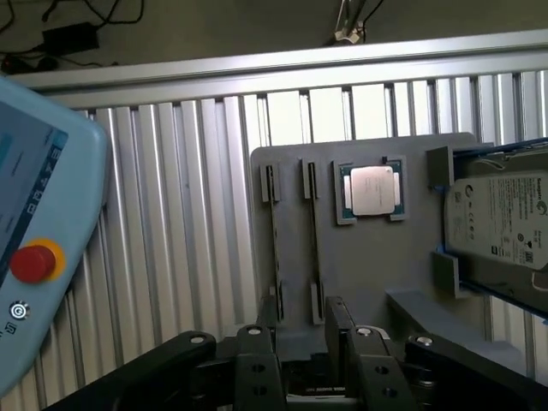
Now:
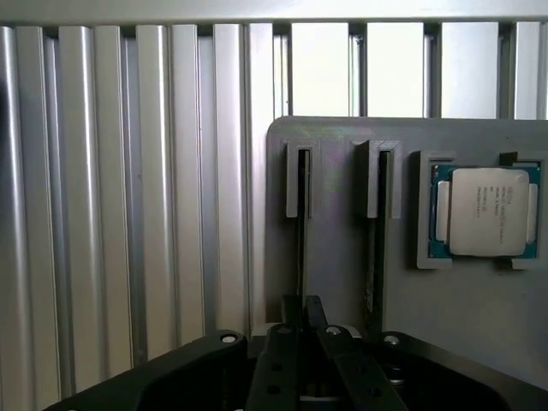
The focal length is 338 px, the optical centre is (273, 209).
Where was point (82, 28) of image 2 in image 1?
[151, 105]
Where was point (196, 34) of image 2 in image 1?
[214, 104]
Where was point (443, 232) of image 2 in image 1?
[348, 203]
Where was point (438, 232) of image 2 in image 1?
[346, 203]
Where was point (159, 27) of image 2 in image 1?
[193, 101]
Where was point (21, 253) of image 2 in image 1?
[126, 231]
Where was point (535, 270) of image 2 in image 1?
[407, 220]
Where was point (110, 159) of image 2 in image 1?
[171, 176]
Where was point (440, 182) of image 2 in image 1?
[345, 176]
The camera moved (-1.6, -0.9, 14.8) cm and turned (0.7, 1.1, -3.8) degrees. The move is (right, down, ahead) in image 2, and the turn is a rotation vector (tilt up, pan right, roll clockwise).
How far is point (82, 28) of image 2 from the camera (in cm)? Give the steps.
Same point in image 1: (151, 105)
Lens distortion: small
With the camera's turn undone = (151, 105) rotated by (-0.7, -1.1, 3.8) degrees = (151, 101)
Shift in y = 101 - 28 = 73 px
Pixels from centre = 101 - 209 = -108 px
Depth = (focal length * move down - pixels from centre * move ahead) / shift = (338 * (-0.9) - (-108) * 14.8) / 73 = (-304.2 - (-1598.4)) / 73 = 1294.2 / 73 = 17.7 cm
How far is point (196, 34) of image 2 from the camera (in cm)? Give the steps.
Same point in image 1: (214, 104)
Lens distortion: small
With the camera's turn undone = (214, 104) rotated by (-0.7, -1.1, 3.8) degrees = (214, 104)
Shift in y = 104 - 34 = 70 px
Pixels from centre = 104 - 209 = -105 px
Depth = (focal length * move down - pixels from centre * move ahead) / shift = (338 * (-0.9) - (-105) * 14.8) / 70 = (-304.2 - (-1554)) / 70 = 1249.8 / 70 = 17.9 cm
